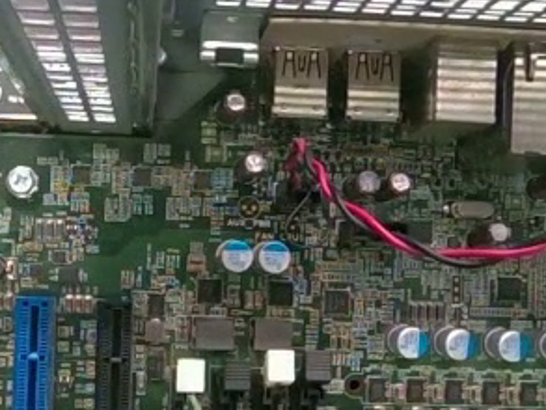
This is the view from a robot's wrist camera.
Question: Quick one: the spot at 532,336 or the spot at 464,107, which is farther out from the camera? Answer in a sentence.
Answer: That would be the spot at 532,336.

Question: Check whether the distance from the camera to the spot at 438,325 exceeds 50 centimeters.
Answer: no

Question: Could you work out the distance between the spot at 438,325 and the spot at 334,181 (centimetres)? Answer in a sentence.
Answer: It's about 4.7 centimeters.

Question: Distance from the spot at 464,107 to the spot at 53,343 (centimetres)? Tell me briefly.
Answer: Around 11.5 centimeters.

